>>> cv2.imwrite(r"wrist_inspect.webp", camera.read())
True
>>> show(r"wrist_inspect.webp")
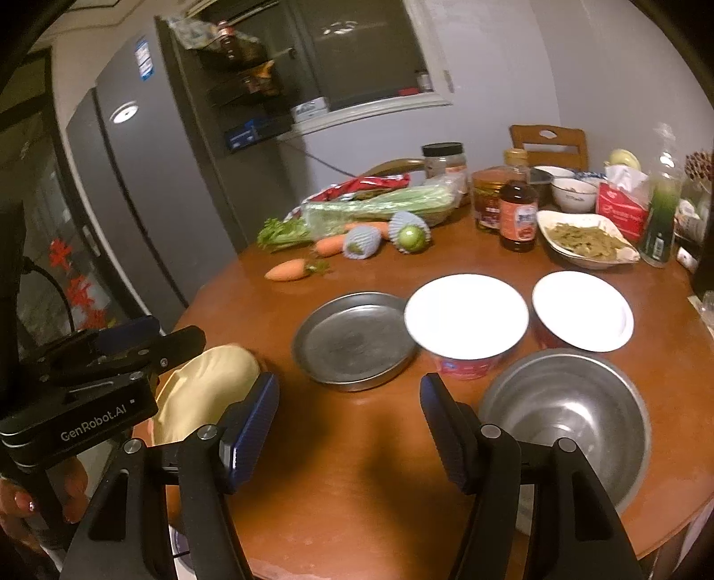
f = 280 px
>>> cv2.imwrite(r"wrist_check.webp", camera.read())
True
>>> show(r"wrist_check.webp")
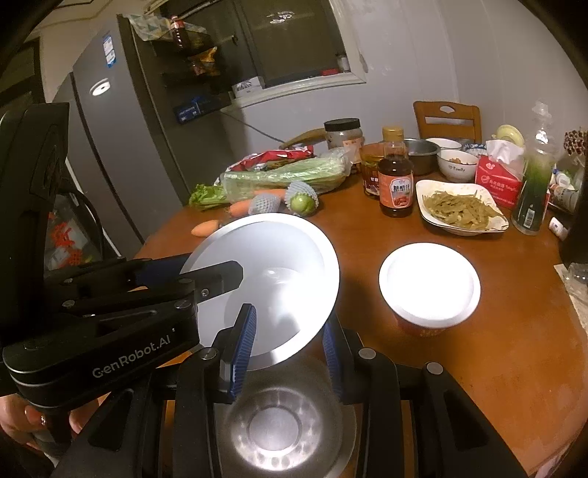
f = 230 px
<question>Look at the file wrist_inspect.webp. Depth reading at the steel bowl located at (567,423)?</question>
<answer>15.7 centimeters.</answer>
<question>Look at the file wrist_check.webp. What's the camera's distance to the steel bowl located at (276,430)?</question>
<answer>16.2 centimeters.</answer>
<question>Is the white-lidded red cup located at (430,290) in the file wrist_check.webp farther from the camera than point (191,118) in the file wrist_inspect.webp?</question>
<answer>No.</answer>
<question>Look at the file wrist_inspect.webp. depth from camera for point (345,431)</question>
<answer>22.3 centimeters.</answer>
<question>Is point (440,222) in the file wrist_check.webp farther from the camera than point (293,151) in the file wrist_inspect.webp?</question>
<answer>No.</answer>
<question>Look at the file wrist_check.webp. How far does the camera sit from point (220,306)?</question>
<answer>15.4 centimeters.</answer>
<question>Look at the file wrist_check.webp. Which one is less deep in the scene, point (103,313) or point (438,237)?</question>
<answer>Point (103,313).</answer>
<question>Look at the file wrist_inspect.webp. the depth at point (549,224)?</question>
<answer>35.6 centimeters.</answer>
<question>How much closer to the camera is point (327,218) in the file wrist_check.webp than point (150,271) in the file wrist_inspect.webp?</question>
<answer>70.6 centimeters.</answer>
